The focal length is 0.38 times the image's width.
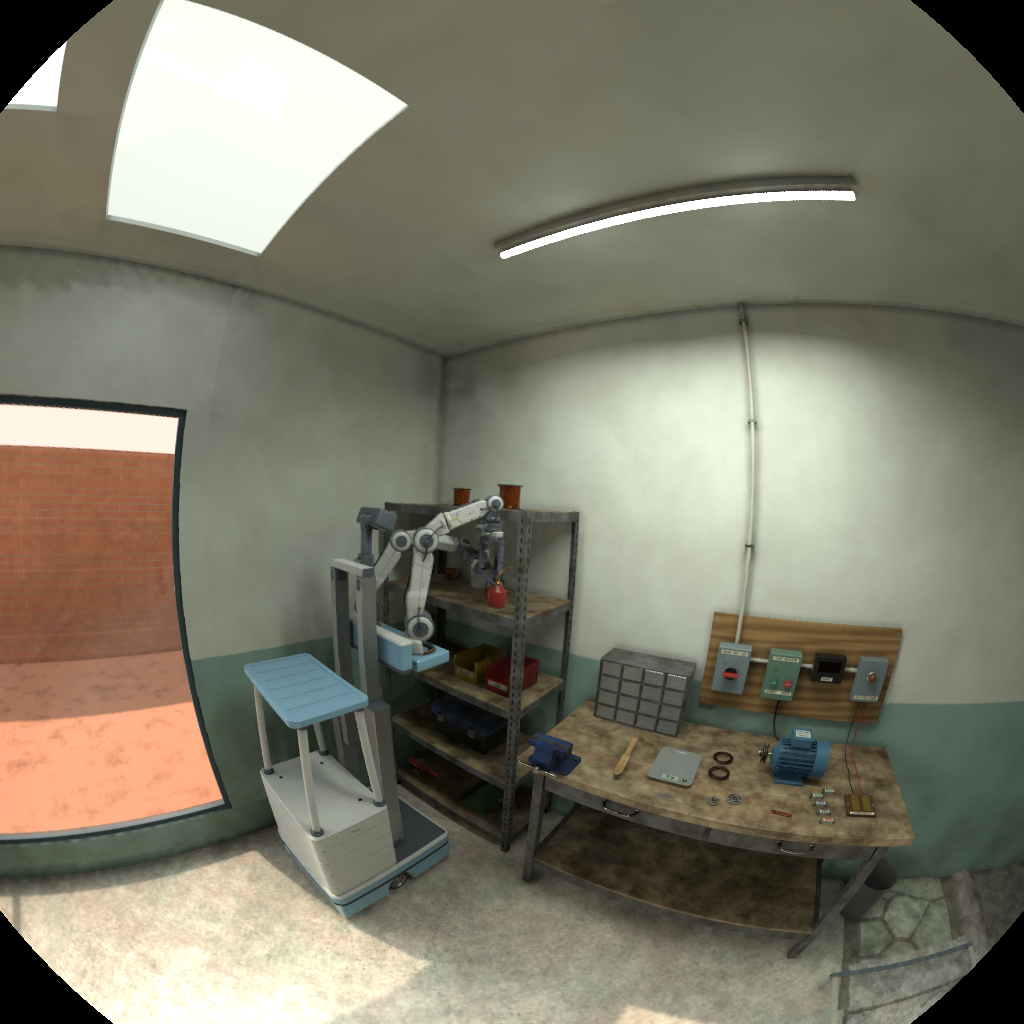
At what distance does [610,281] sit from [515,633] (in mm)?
1473

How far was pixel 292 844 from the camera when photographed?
42.98 inches

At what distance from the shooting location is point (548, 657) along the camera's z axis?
1.914 m

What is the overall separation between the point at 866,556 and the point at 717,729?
96.5 cm

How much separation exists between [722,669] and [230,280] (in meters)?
2.662

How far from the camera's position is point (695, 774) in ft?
3.507

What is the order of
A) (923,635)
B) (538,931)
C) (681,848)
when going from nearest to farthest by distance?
(923,635)
(538,931)
(681,848)

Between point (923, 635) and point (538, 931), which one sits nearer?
point (923, 635)

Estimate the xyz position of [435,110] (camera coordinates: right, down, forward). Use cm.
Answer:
(-18.1, -94.9, 56.1)

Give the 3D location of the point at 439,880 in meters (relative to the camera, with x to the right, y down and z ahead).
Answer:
(-0.350, 1.781, 1.270)

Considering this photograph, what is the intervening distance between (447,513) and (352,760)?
1266 mm

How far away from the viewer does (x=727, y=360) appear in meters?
1.407

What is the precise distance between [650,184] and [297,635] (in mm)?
2270

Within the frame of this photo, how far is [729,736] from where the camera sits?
1303 mm

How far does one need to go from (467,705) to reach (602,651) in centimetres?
79.7

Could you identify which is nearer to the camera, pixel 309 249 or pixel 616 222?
pixel 616 222

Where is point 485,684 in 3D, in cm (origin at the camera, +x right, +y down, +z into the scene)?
(-12.8, 83.1, 175.8)

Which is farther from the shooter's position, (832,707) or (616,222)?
(832,707)

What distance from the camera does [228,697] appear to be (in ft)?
4.331

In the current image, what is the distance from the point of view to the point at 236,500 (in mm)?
1395

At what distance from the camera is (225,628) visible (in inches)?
52.94

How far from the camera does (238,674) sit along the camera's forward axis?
1376mm

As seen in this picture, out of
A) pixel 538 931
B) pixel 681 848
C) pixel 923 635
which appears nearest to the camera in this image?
pixel 923 635
